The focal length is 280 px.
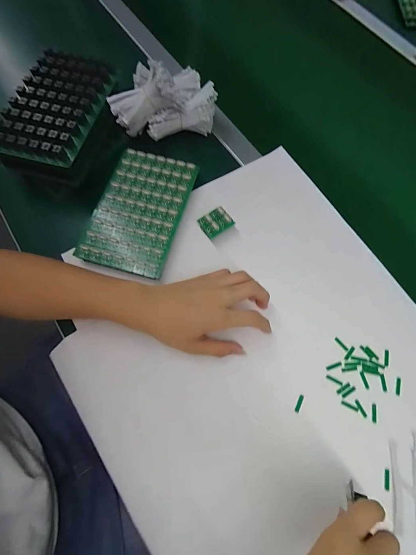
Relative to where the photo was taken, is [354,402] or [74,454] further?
[74,454]

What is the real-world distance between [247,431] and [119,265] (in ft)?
0.98

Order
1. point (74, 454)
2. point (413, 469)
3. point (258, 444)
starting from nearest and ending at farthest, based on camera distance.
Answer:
1. point (413, 469)
2. point (258, 444)
3. point (74, 454)

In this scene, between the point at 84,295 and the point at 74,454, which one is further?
the point at 74,454

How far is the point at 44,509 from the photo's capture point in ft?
1.19

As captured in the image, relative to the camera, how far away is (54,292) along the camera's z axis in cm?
34.6

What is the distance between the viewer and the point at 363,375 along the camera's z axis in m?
0.34

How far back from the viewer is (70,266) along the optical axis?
14.11 inches

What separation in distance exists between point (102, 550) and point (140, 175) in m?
0.55

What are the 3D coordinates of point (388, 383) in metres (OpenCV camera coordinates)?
(0.223, 0.131, 0.330)

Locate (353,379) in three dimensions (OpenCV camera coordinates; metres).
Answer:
(0.181, 0.127, 0.334)

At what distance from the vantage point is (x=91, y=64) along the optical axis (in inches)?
17.02

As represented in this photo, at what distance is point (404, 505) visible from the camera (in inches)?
11.40

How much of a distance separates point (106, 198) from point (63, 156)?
0.231ft

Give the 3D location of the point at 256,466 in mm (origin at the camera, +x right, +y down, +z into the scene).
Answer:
(68, 259, 375)

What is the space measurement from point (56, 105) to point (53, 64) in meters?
0.08

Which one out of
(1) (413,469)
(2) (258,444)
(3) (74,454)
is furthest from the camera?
(3) (74,454)

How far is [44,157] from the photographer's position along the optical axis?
38.1 centimetres

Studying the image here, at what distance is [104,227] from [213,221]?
0.15 metres

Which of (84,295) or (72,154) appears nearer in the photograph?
(84,295)

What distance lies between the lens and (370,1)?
24.68 inches

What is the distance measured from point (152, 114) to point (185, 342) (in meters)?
0.34

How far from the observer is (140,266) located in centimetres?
37.9
